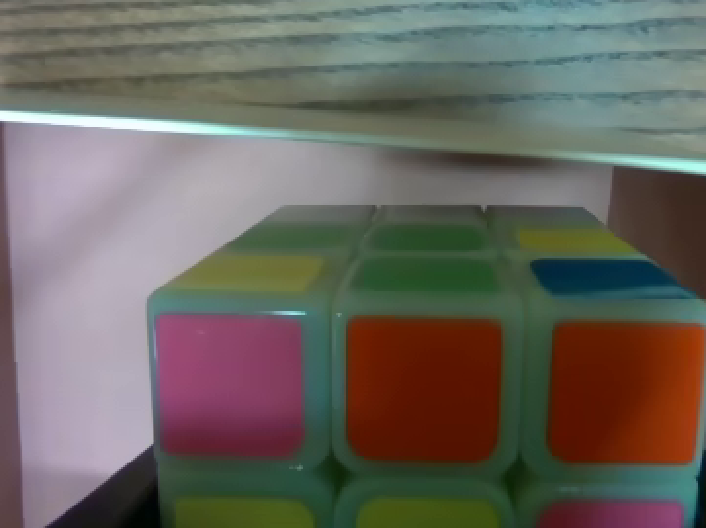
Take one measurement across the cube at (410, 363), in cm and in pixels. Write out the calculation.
Physical size ~ 1.8 cm
Edges: (332, 362), (520, 366)
Size in the image = sqrt((520 - 332)**2 + (366 - 362)**2) = 188 px
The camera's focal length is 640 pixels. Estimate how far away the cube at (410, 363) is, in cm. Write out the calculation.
Distance from the camera = focal length * physical size / size in the image = 640 * 1.8 / 188 = 6.1 cm
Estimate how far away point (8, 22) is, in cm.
19.0
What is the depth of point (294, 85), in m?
0.187
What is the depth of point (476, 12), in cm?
18.0
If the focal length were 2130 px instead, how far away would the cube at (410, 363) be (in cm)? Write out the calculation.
Distance from the camera = focal length * physical size / size in the image = 2130 * 1.8 / 188 = 20.4 cm
